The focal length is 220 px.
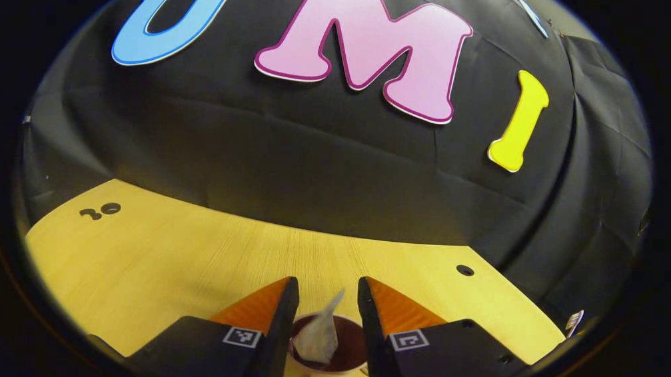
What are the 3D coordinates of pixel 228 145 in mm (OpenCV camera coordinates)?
(-190, -86, 338)

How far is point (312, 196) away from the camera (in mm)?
413

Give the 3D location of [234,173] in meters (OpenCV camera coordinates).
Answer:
(-0.191, -0.032, 0.370)

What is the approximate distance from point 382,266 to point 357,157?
0.815 ft

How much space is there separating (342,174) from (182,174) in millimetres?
328

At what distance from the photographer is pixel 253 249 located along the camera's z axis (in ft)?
1.141

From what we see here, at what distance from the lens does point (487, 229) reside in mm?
524

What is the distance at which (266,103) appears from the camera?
306 mm

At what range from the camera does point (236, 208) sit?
16.40 inches

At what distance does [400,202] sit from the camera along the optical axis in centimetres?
43.7

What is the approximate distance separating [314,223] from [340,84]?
12.33 inches

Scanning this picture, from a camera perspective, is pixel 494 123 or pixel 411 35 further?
pixel 494 123

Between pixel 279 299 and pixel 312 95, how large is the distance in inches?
12.36

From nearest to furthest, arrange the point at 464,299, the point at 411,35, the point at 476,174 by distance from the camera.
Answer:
the point at 411,35
the point at 464,299
the point at 476,174

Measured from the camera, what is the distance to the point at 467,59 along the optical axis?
284 millimetres

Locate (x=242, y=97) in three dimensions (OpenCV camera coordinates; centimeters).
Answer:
(-15.0, -16.7, 29.5)

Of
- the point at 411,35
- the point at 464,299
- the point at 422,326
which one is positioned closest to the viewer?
the point at 422,326

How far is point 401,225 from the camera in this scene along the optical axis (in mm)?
474

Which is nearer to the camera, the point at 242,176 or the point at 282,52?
the point at 282,52

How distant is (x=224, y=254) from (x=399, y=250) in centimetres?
37.8

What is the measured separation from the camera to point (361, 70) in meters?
0.289

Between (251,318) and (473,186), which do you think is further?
(473,186)

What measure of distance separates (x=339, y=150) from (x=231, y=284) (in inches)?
11.86
